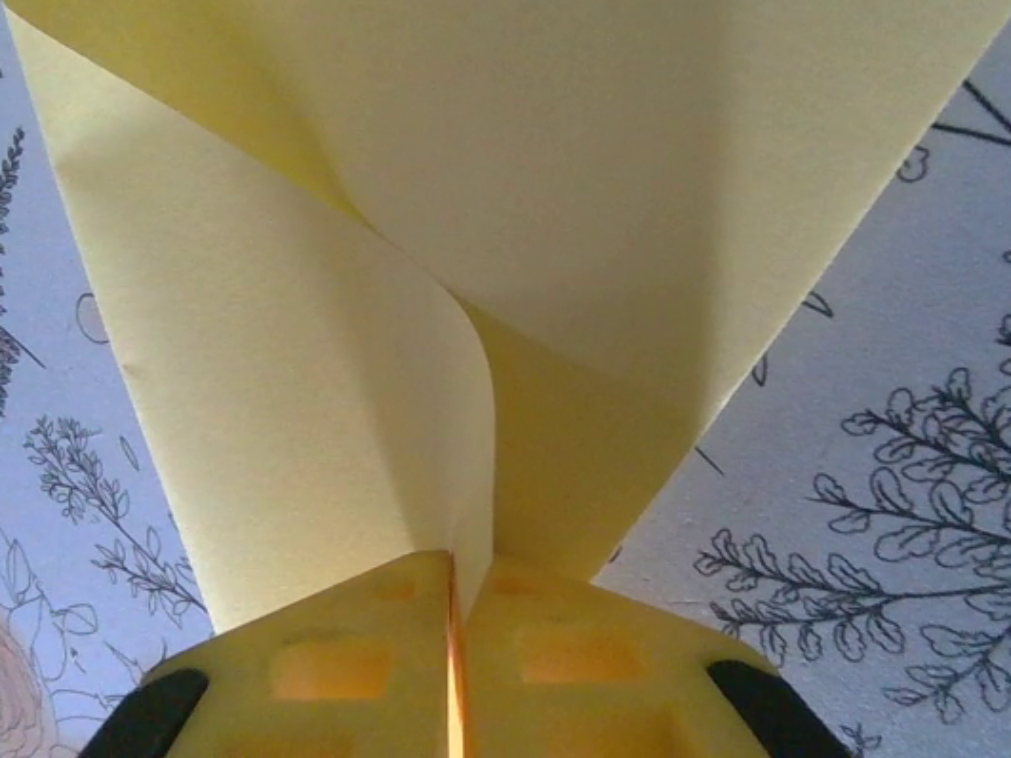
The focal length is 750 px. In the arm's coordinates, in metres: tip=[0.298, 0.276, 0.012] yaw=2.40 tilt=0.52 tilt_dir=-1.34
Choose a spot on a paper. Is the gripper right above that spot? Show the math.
Paper: at (459, 187)
Going straight down, the gripper lands at: (456, 581)
Gap right in the picture ≈ 0.002 m
Gap up in the picture ≈ 0.049 m
Picture right, in the arm's axes = (cos(yaw), sin(yaw)) = (cos(2.40), sin(2.40)) = (-0.737, 0.675)
Picture up, in the arm's axes = (-sin(yaw), cos(yaw)) = (-0.675, -0.737)
Move = gap right × picture right + gap up × picture up = 0.002 × (-0.737, 0.675) + 0.049 × (-0.675, -0.737) = (-0.035, -0.035) m
Target = tip + move = (0.298, 0.276) + (-0.035, -0.035) = (0.263, 0.241) m
Distance to move = √((-0.035)² + (-0.035)²) = 0.049 m
Lined up (within 0.02 m)? 0.049 ≥ 0.02, so no
